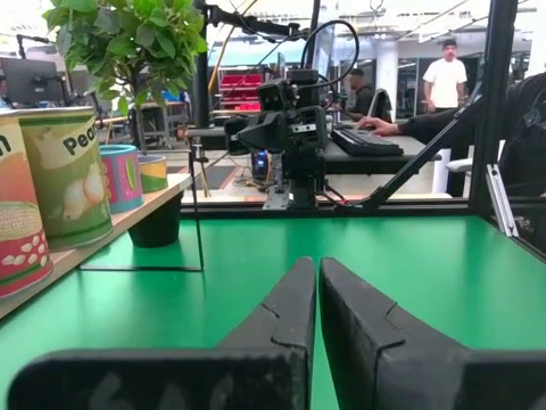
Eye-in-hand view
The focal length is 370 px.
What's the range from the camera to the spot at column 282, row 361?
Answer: I'd estimate 3.5 centimeters.
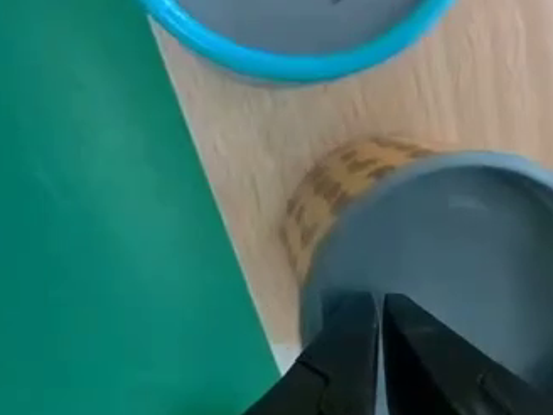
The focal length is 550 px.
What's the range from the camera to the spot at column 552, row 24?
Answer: I'd estimate 15.2 centimeters.
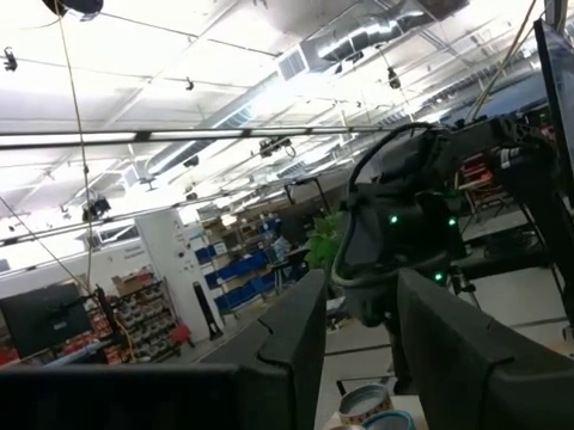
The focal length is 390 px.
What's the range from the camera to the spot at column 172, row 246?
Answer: I'd estimate 545.7 centimeters.
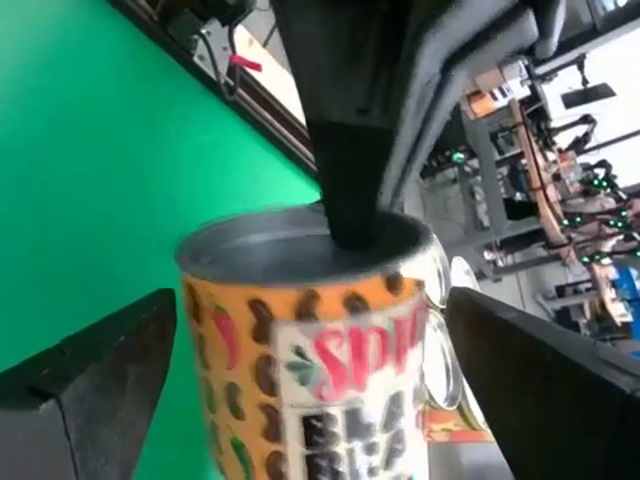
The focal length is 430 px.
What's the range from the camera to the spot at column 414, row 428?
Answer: I'd estimate 11.1 centimeters.
